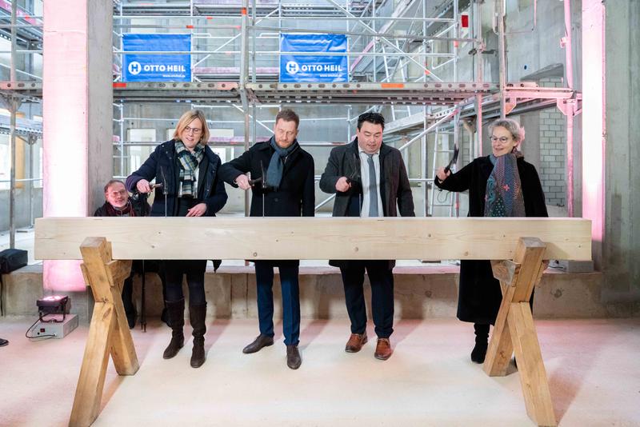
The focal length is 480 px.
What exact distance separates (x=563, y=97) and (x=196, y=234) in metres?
3.45

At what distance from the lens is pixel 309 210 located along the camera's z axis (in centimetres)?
299

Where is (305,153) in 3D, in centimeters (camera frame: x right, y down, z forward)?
(-9, -37, 299)

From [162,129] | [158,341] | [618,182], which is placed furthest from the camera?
[162,129]

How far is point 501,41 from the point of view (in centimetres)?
431

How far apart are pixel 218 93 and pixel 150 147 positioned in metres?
7.54

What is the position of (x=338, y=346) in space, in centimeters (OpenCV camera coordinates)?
(12, 88, 319)

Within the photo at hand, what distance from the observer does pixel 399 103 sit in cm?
498

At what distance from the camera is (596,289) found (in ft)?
12.9

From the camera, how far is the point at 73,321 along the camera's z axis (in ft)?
11.4

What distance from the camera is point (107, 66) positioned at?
149 inches

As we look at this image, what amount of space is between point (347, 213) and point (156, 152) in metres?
1.24

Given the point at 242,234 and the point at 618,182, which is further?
the point at 618,182

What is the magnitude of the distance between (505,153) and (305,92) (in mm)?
2248

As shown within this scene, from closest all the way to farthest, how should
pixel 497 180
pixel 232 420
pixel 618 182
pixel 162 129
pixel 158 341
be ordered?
1. pixel 232 420
2. pixel 497 180
3. pixel 158 341
4. pixel 618 182
5. pixel 162 129

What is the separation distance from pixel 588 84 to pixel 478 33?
1.15 m

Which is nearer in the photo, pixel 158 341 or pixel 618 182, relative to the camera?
pixel 158 341

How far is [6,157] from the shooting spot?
337 inches

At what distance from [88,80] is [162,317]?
1.82 metres

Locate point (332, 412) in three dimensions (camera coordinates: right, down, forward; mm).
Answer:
(58, 930, 2254)

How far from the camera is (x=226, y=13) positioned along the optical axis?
381 inches

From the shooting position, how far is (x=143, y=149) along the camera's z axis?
11484 millimetres
